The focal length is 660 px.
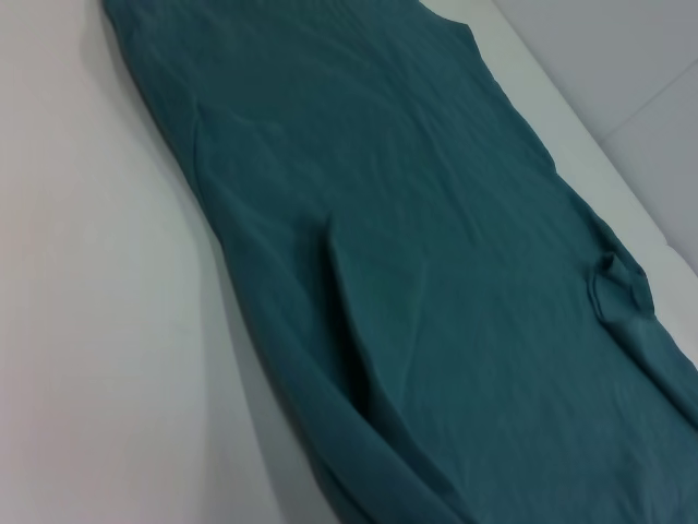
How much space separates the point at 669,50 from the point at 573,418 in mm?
807

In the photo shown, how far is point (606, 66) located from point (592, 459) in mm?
849

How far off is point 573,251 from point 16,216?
47.2 cm

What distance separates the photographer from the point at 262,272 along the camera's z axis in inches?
10.59

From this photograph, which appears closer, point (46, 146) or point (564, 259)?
point (46, 146)

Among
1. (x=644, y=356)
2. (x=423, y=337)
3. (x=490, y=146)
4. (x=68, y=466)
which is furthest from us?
(x=490, y=146)

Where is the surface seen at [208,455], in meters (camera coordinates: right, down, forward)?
(-0.042, 0.059, 0.210)

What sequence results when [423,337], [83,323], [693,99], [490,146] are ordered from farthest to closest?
[693,99] → [490,146] → [423,337] → [83,323]

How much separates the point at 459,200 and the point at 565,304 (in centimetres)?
10.9

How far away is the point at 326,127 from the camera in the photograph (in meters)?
0.413

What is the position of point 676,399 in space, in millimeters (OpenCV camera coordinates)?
(255, 101, 512)

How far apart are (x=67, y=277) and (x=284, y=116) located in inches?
7.71

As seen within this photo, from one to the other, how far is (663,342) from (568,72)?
26.51 inches

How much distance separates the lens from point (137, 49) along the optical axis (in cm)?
32.0

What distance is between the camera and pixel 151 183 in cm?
27.3

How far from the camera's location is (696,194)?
36.52 inches

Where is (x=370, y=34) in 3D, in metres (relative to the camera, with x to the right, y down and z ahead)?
(0.025, -0.206, 0.592)

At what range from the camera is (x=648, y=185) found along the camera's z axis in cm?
97.7

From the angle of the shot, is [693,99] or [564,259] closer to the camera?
[564,259]

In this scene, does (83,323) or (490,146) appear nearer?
(83,323)

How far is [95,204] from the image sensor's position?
246 millimetres

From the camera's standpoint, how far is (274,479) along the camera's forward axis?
0.221 metres

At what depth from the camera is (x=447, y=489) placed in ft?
0.865
